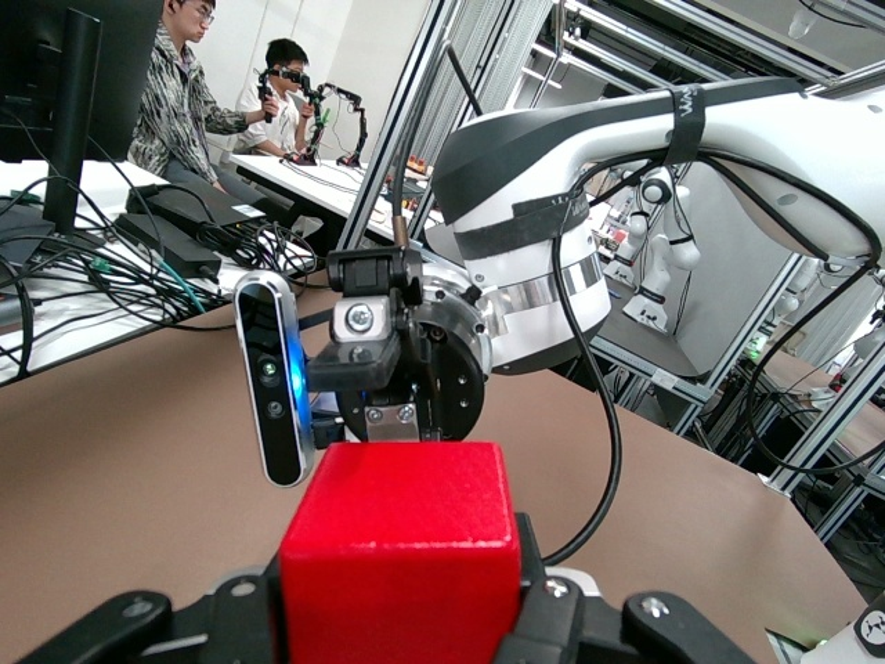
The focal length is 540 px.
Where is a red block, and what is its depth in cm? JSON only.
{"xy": [401, 545], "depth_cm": 11.2}
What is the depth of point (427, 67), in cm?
120.0
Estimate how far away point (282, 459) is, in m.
0.220
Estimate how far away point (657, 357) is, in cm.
212.6
